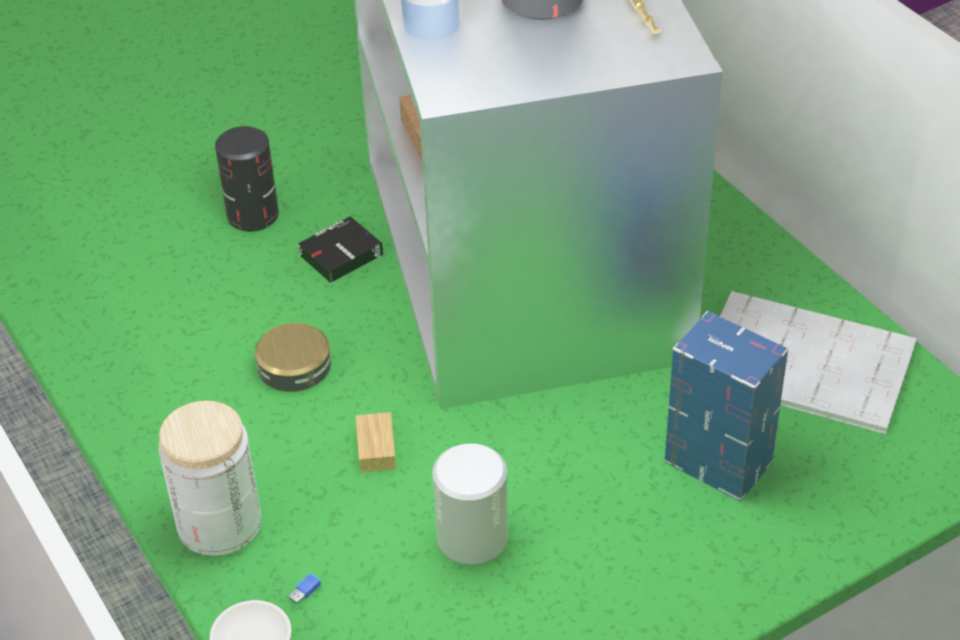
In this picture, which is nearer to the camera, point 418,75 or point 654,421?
point 418,75

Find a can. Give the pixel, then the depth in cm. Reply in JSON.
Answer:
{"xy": [471, 503], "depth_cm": 165.9}

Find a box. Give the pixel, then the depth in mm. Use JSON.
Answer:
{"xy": [724, 404], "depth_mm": 1705}

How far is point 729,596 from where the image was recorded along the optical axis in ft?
5.56

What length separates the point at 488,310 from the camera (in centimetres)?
180.1

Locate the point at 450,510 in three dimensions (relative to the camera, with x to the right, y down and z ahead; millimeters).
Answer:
(-29, 189, 1675)

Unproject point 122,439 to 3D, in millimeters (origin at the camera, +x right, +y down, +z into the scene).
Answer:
(-396, 132, 1868)

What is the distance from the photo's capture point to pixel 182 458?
5.401 ft

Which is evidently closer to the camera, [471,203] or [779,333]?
[471,203]

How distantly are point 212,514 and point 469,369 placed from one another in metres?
0.34

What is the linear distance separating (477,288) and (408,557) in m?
0.29

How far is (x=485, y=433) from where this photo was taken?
186.1cm

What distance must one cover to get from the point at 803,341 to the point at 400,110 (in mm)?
532

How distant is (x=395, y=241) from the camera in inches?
81.49

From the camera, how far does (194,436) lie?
5.465 ft

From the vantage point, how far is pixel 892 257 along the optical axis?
201.1 centimetres

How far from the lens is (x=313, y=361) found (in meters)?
1.90

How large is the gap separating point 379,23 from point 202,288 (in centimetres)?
38.6

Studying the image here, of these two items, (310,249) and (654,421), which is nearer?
(654,421)
